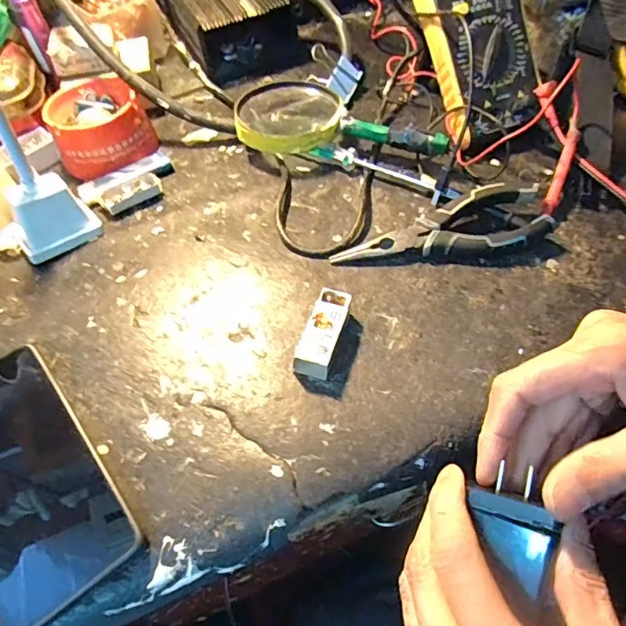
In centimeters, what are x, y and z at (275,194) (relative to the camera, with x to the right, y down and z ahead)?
(-3.2, -10.0, 42.2)

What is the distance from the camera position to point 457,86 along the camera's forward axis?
1.359ft

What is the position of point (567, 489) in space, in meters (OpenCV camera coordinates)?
(0.108, 0.075, 0.203)

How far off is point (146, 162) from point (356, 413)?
299 mm

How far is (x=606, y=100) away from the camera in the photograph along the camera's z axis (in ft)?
1.58

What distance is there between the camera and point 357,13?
60.3 cm

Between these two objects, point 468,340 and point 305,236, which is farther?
point 305,236

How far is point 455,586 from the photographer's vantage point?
188 mm

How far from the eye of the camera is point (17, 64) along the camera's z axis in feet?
1.52

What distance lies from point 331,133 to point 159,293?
0.663 feet

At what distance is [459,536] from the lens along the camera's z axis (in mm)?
199

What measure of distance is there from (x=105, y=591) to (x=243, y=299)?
0.632 feet

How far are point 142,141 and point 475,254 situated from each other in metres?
0.31

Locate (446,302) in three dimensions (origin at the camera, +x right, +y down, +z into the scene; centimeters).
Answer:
(9.4, -0.7, 34.2)

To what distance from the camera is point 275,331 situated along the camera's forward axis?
1.099 feet

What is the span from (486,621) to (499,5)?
44.7 cm

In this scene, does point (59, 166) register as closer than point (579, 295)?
No

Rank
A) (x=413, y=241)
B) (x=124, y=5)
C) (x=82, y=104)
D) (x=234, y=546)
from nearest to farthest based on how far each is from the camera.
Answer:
1. (x=234, y=546)
2. (x=413, y=241)
3. (x=82, y=104)
4. (x=124, y=5)

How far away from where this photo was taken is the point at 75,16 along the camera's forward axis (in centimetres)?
42.9

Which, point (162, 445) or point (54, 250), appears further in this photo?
point (54, 250)

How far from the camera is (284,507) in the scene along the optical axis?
267 mm

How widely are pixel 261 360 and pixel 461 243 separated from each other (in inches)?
6.58

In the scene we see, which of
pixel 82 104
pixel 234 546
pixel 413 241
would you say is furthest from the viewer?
pixel 82 104
